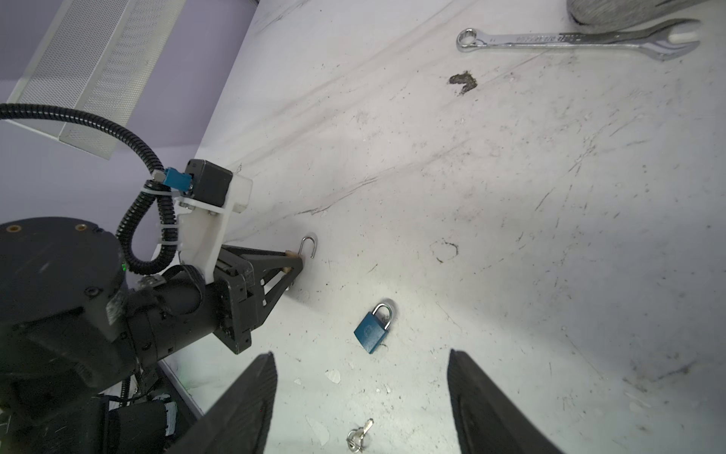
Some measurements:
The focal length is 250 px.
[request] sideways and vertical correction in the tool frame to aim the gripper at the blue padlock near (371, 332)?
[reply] 0.013 m to the right and 0.101 m down
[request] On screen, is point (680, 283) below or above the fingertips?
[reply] above
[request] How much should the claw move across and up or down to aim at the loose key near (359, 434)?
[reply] 0.003 m to the right and 0.167 m down
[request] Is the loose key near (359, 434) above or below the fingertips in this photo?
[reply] below
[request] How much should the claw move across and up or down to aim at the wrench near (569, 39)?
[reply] 0.187 m to the right and 0.119 m up
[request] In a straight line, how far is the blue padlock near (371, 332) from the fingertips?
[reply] roughly 0.144 m
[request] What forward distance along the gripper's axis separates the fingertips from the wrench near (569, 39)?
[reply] roughly 0.201 m
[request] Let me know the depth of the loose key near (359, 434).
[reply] roughly 0.220 m
